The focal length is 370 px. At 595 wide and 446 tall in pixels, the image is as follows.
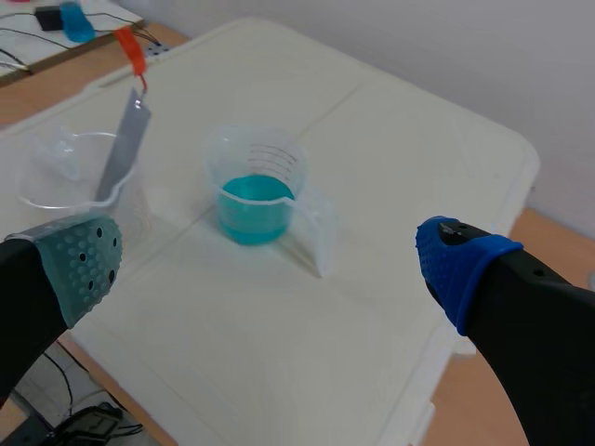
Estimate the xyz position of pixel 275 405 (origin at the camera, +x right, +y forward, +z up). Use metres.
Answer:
(-0.022, 0.289, -0.148)

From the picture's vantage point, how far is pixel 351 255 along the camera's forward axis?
0.377 meters

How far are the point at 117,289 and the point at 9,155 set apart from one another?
8.83 inches

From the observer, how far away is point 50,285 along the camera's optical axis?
0.085m

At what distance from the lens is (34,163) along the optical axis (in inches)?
11.97

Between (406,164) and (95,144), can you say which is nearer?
(95,144)

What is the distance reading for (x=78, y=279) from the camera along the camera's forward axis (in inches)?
3.63

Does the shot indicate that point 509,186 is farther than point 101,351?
Yes

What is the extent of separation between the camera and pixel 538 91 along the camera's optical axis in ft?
1.959

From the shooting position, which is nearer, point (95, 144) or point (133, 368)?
point (133, 368)

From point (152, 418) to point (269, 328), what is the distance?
0.114 m

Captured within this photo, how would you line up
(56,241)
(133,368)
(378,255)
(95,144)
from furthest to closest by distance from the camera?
(378,255) > (95,144) > (133,368) > (56,241)

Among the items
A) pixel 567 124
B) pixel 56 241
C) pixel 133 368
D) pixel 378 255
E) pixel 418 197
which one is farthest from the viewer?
pixel 567 124

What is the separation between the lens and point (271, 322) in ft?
1.077

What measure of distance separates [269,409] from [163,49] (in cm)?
94.2

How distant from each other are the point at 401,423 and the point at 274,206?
20.6 cm

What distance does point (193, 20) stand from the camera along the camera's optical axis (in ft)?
3.074

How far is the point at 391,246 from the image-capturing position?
38.9 cm

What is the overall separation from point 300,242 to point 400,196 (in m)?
0.139

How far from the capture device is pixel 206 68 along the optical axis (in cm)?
54.0

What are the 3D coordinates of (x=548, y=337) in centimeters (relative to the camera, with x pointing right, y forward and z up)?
(4.6, 6.8, -2.2)

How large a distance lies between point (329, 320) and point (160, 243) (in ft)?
0.597

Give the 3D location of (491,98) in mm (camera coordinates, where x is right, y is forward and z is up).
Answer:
(339, 650, 222)
